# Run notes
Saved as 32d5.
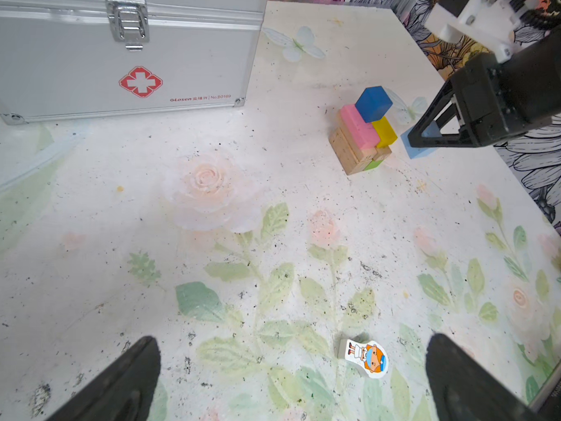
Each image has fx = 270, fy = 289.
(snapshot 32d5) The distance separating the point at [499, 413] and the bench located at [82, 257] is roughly 304 millimetres.
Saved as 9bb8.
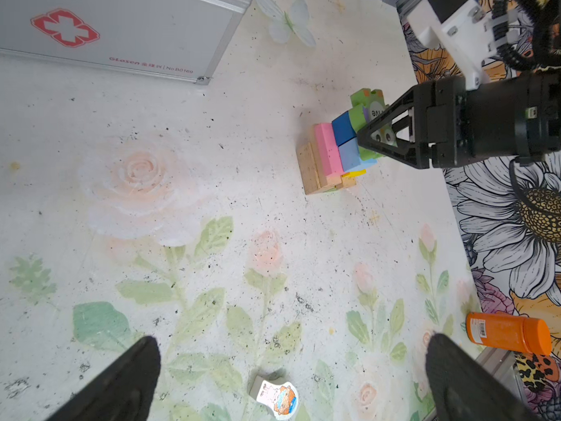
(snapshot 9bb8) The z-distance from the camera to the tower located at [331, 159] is 323 millimetres.
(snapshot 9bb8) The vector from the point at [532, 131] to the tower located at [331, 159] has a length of 184 millimetres.
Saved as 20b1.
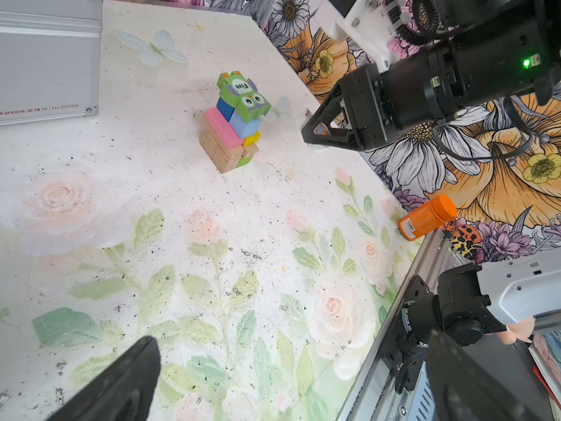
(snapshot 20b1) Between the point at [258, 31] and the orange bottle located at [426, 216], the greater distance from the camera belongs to the point at [258, 31].
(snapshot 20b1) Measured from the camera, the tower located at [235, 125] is 398 millimetres away.
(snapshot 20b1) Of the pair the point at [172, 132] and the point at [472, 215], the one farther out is the point at [472, 215].
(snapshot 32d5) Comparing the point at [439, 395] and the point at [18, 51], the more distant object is the point at [18, 51].
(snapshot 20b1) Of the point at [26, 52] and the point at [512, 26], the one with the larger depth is the point at [26, 52].
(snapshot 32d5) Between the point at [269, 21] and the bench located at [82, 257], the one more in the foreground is the bench located at [82, 257].
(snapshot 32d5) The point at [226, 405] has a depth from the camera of 249 millimetres.
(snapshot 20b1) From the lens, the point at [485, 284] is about 357 millimetres away.
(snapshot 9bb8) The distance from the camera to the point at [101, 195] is 253 millimetres.
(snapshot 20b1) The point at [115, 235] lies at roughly 319 millimetres from the camera.
